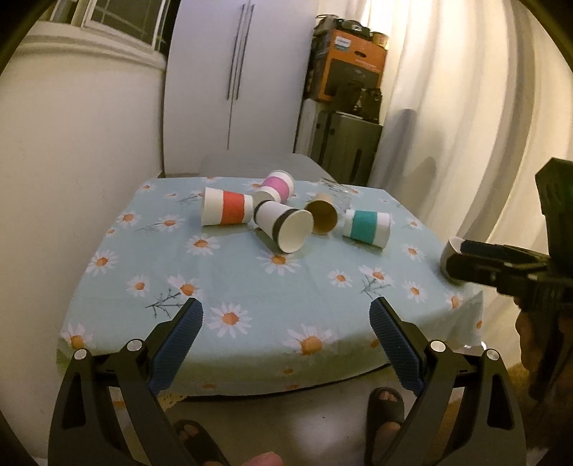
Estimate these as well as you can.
[INFO] nearest to cam (the point at [447, 308]|the point at [297, 56]): the point at [447, 308]
[INFO] the point at [210, 239] distance from viewpoint: 36.5 cm
[INFO] sensor-to-point at [367, 179] distance: 129.9 cm
[INFO] less depth (the point at [127, 88] vs the point at [423, 149]): the point at [127, 88]
[INFO] true distance the point at [127, 88] to the point at [297, 56]: 112.9 cm
[INFO] measured depth of the point at [145, 112]: 93.6 cm
